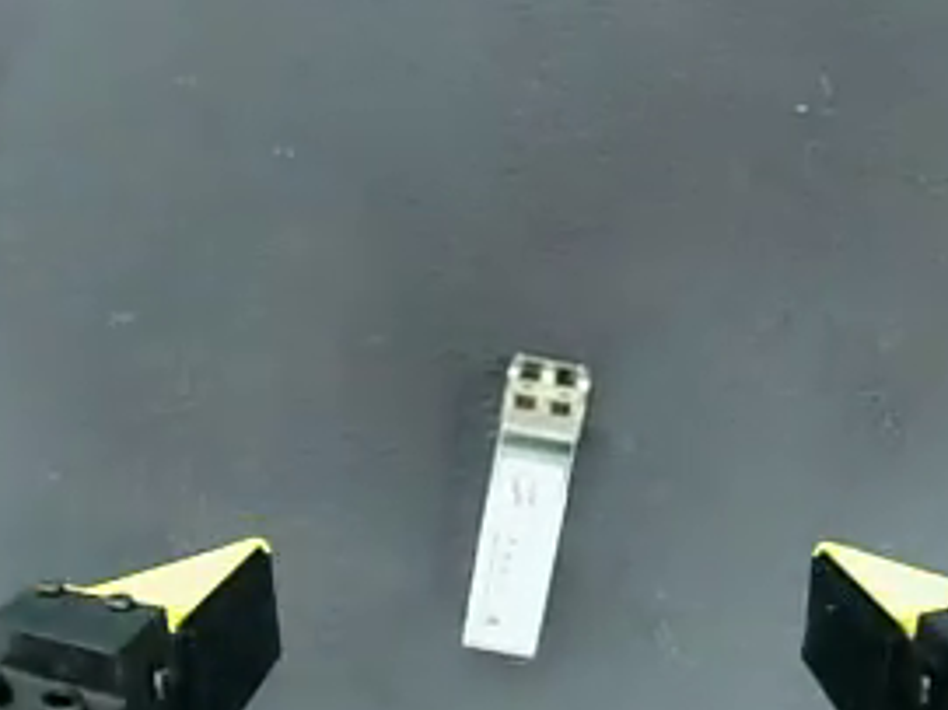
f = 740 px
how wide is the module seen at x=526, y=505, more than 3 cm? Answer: no
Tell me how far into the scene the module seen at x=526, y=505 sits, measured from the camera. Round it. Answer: The camera is 12 cm from the module seen at x=526, y=505.
